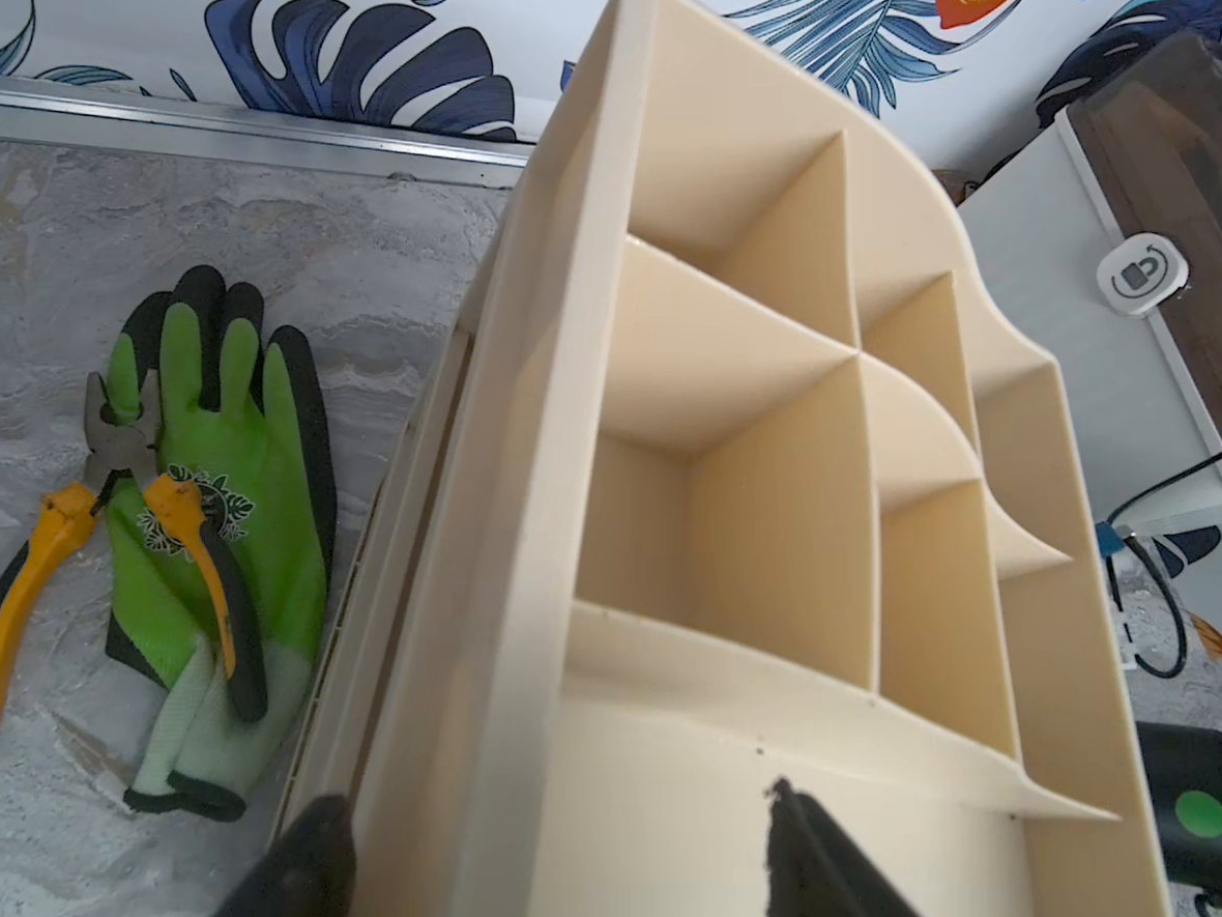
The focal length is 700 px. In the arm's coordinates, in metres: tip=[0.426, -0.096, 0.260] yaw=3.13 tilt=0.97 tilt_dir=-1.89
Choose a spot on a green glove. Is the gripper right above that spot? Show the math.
Green glove: at (224, 504)
Going straight down, the gripper lands at: (335, 808)
Offset right in the image ≈ -0.066 m
Offset up in the image ≈ 0.118 m
Image right, in the arm's axes = (cos(yaw), sin(yaw)) = (cos(3.13), sin(3.13)) = (-1.000, 0.012)
Image up, in the arm's axes = (-sin(yaw), cos(yaw)) = (-0.012, -1.000)
Move = offset right · image right + offset up · image up = -0.066 · (-1.000, 0.012) + 0.118 · (-0.012, -1.000) = (0.065, -0.119) m
Goal = tip + move = (0.426, -0.096) + (0.065, -0.119) = (0.491, -0.215) m
Distance to move = √(0.065² + (-0.119)²) = 0.136 m
Lined up (within 0.02 m)? 0.136 ≥ 0.02, so no
